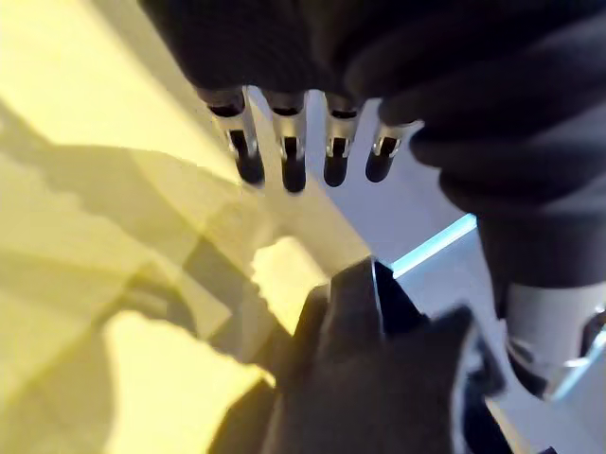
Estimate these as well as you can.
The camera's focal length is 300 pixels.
Could you estimate how far the surface at (x=235, y=217) is from the camera?
Answer: Roughly 134 mm from the viewpoint.
Compare the depth of the surface at (x=374, y=385) and the surface at (x=284, y=392). Which is farther?
Answer: The more distant is the surface at (x=284, y=392).
How big is the depth gap between the surface at (x=206, y=330) and the surface at (x=481, y=61)?
Answer: It's 43 mm deeper.
please estimate depth for the surface at (x=239, y=372)
Answer: Somewhere near 85 mm.
